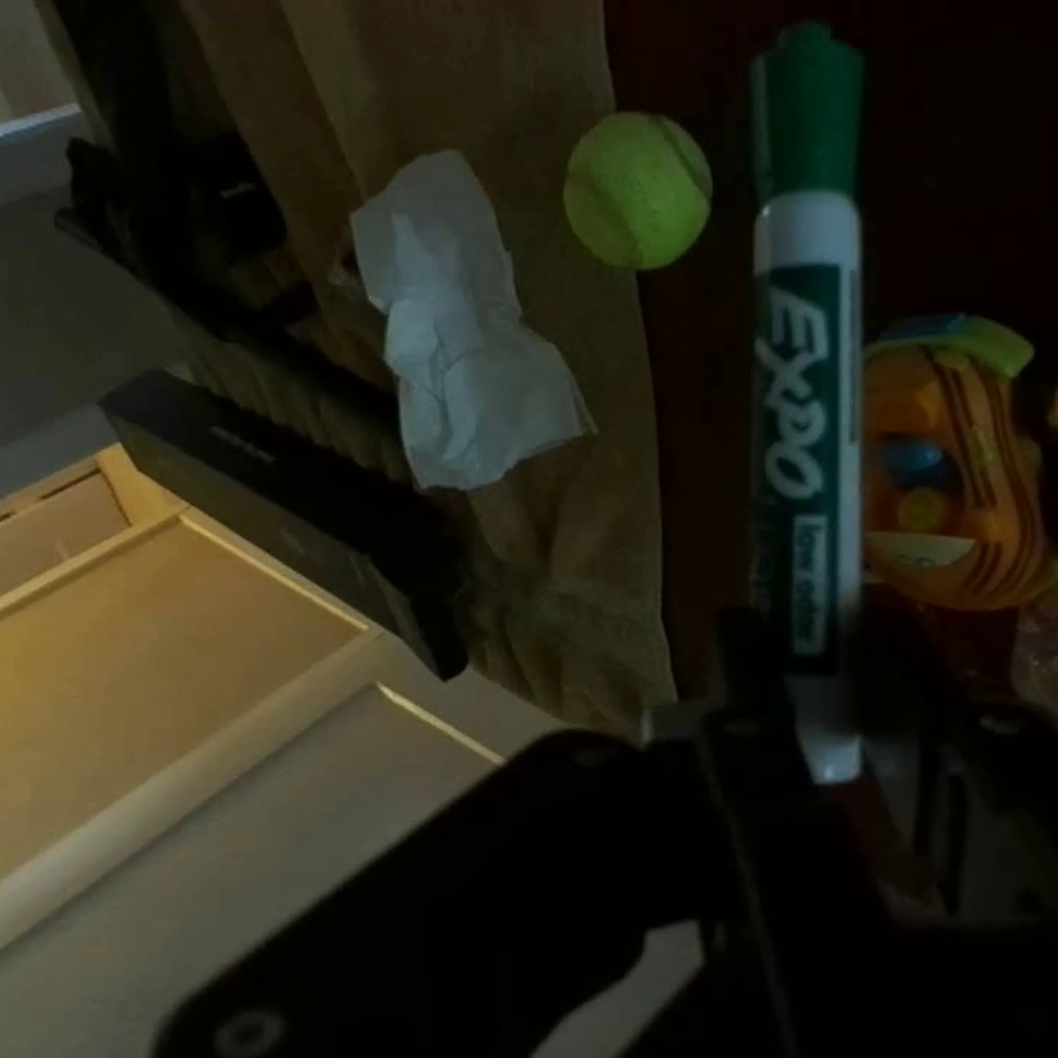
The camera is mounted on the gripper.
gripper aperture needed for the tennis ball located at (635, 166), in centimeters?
approx. 5.9 centimeters
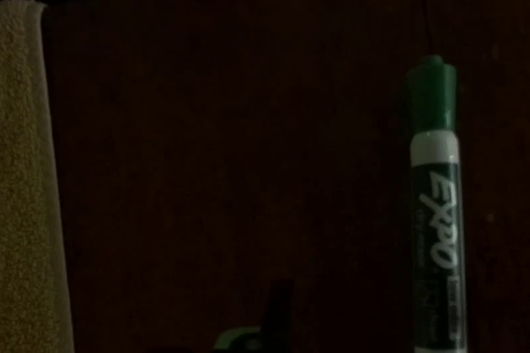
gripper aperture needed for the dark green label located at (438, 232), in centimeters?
approx. 1.7 centimeters
